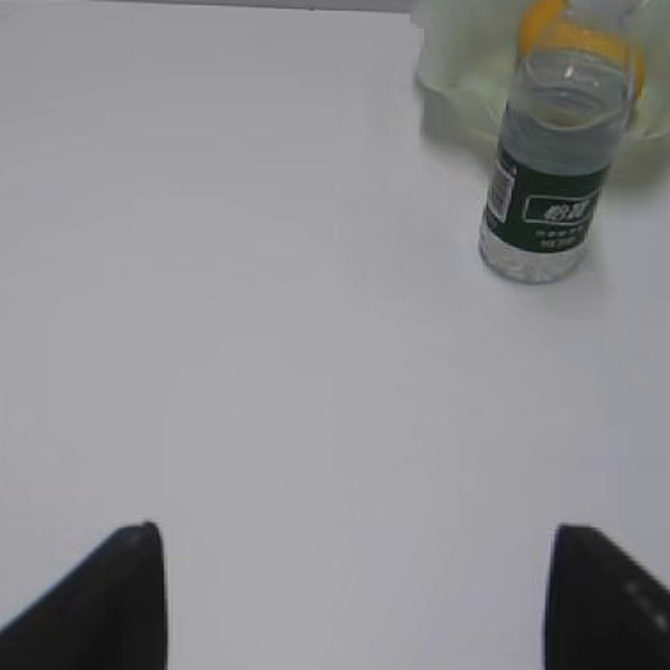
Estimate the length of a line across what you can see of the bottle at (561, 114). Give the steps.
True size ≈ 5.6 cm
Edges: (510, 100), (622, 131)
Size in pixels = sqrt((622 - 510)^2 + (131 - 100)^2) = 116 px
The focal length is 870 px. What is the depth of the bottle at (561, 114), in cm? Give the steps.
Depth = focal length * true size / size in pixels = 870 * 5.6 / 116 = 42.0 cm
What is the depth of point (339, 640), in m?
0.355
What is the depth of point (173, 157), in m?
0.561
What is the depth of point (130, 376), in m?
0.443
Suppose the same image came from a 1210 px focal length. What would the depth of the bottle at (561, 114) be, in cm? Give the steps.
Depth = focal length * true size / size in pixels = 1210 * 5.6 / 116 = 58.4 cm
